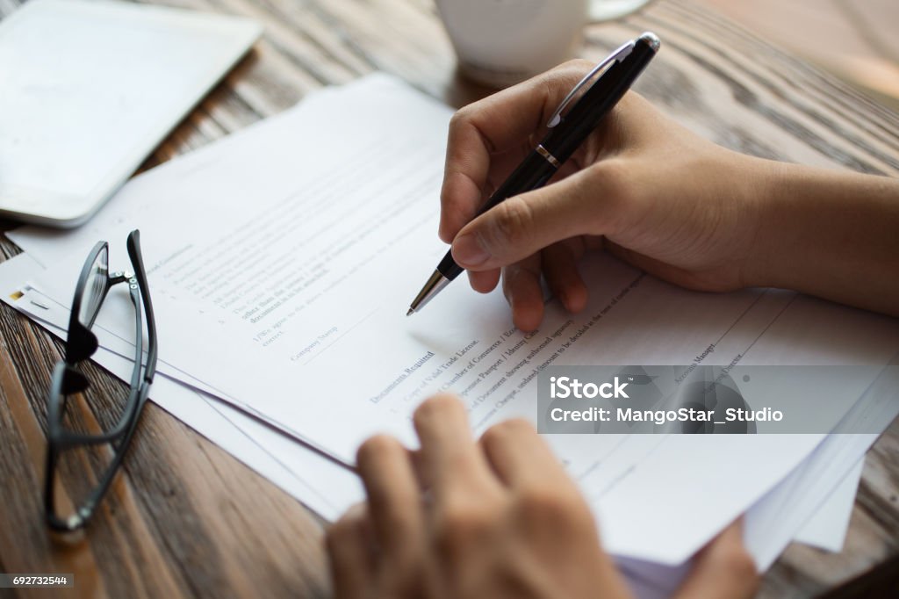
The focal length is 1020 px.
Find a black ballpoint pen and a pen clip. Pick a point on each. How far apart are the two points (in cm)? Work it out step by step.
Black ballpoint pen: at (560, 140), depth ≈ 38.2 cm
Pen clip: at (587, 79), depth ≈ 39.0 cm
Gap across the image ≈ 2.7 cm
Depth gap = 39.0 - 38.2 = 0.8 cm
Straight-line distance = √(gap across the image² + depth gap²) = √(2.7² + 0.8²) = 2.8 cm
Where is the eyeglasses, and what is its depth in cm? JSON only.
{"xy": [71, 381], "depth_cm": 34.7}
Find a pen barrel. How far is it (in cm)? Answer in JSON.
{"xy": [507, 190], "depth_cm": 38.6}
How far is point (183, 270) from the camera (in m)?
0.420
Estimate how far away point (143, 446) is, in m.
0.357
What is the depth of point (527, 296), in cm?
39.1
